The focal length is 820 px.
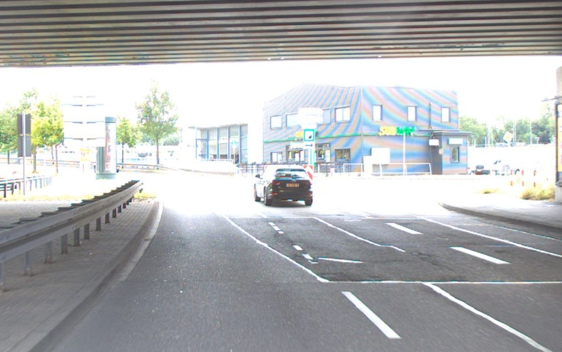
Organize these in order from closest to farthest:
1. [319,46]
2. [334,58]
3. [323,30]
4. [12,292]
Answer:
1. [12,292]
2. [323,30]
3. [319,46]
4. [334,58]

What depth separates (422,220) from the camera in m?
23.4

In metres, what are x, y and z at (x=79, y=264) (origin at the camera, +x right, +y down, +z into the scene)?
(-2.94, 1.22, 11.79)

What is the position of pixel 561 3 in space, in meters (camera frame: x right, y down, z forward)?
(6.76, -3.96, 19.97)

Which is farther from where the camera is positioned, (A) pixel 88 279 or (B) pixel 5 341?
(A) pixel 88 279

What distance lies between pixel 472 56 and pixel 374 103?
4069 cm

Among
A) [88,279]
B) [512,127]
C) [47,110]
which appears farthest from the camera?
[47,110]

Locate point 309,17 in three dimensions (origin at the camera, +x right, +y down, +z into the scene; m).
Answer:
(0.73, -3.93, 21.27)

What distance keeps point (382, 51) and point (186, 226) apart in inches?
408

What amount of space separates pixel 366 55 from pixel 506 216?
7888 millimetres

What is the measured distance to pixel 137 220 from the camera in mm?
20685

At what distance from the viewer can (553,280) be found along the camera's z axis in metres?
11.9

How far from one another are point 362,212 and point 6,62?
13758 millimetres

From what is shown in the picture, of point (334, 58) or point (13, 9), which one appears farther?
point (334, 58)

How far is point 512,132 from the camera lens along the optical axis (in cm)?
4042

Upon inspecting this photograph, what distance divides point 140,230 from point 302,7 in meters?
6.80

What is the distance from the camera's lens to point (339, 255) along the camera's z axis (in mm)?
14839

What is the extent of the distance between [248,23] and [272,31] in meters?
2.41

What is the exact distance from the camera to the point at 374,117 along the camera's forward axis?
244ft

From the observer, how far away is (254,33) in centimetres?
2349

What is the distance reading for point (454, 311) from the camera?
9.26 m

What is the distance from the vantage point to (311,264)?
13.6m
